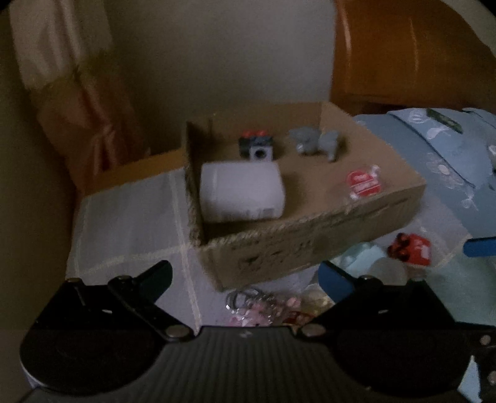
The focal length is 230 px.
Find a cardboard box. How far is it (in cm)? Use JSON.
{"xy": [321, 223], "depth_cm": 17.4}
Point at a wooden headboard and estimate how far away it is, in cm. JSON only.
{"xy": [400, 53], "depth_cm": 55.9}
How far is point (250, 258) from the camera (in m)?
0.18
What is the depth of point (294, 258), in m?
0.20
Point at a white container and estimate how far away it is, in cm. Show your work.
Pixel: (236, 191)
Edge pixels: (199, 193), (283, 188)
Apparent span = √((283 - 199)² + (193 - 188)²) = 84 px
True span ≈ 8.1 cm
Distance = focal length × true span / apparent span = 230 × 8.1 / 84 = 22.2 cm
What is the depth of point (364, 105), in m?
0.67
